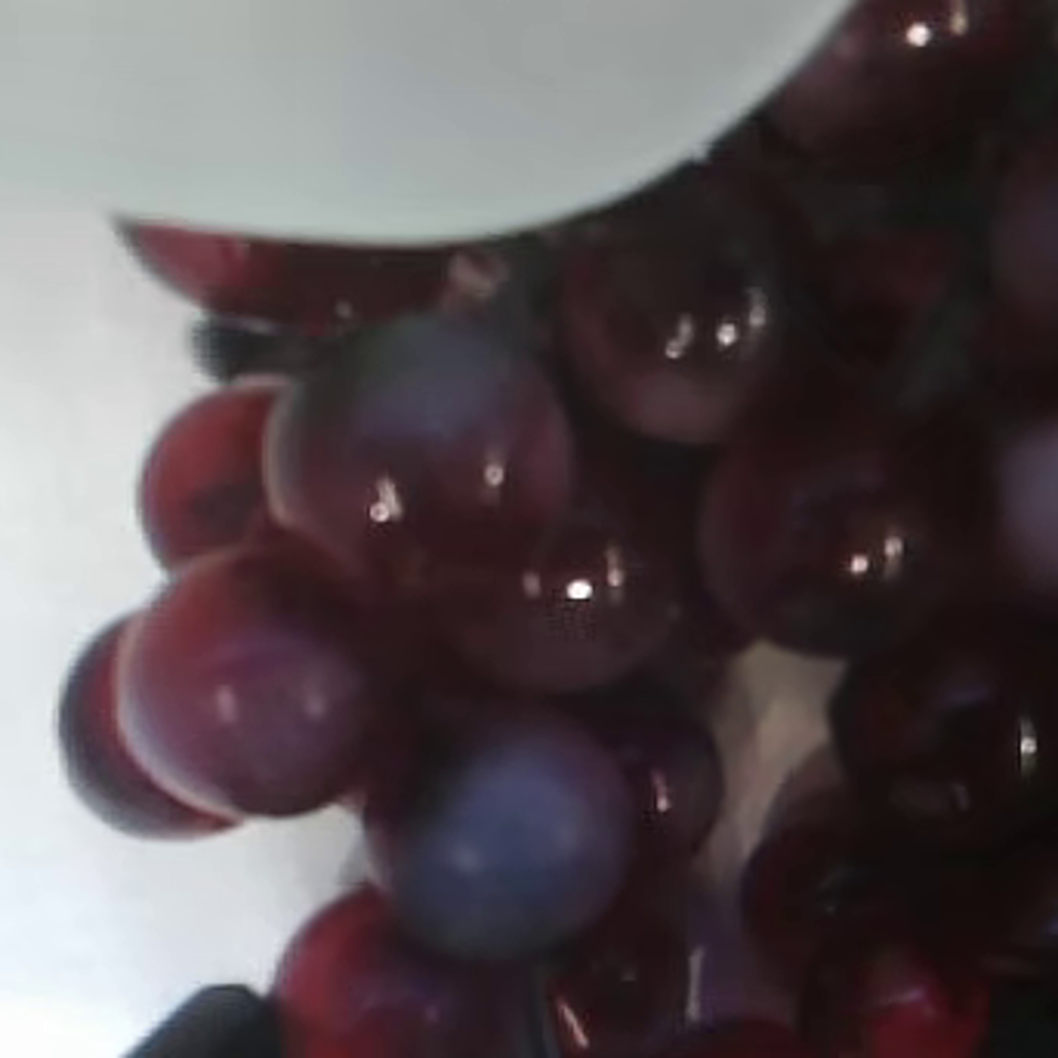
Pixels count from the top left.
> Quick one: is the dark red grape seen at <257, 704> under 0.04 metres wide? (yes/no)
Yes.
